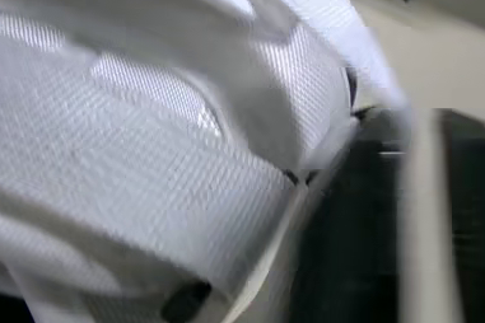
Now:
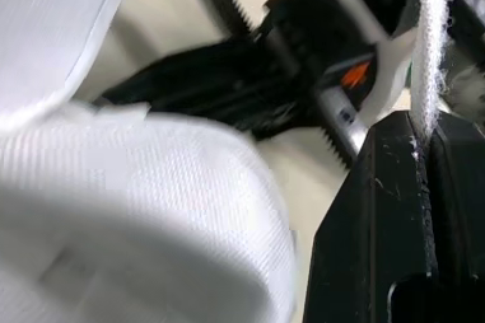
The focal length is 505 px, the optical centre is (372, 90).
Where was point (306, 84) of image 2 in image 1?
out of view
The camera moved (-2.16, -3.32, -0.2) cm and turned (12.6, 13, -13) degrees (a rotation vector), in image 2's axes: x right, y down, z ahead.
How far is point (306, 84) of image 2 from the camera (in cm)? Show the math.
Match in image 1: out of view, so can't triangulate
Depth by eye ≈ 17.9 cm
